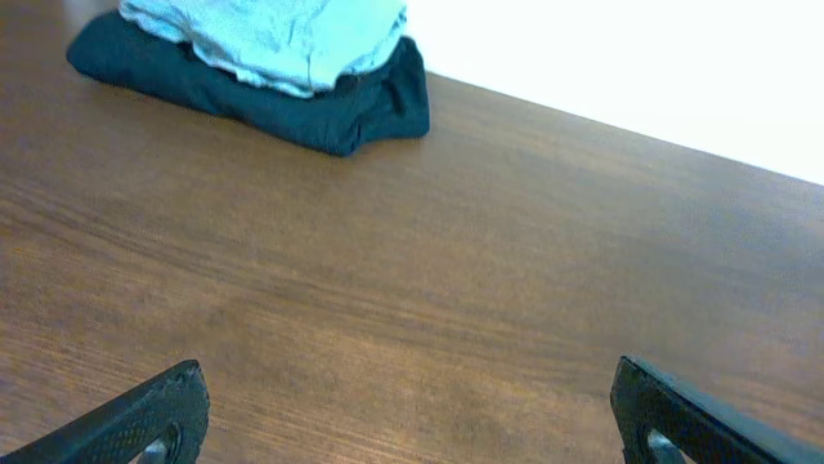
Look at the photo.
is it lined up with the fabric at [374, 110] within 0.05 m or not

yes

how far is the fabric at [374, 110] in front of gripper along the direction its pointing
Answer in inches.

13.0 in

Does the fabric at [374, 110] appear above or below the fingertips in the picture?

above

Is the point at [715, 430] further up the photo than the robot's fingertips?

no

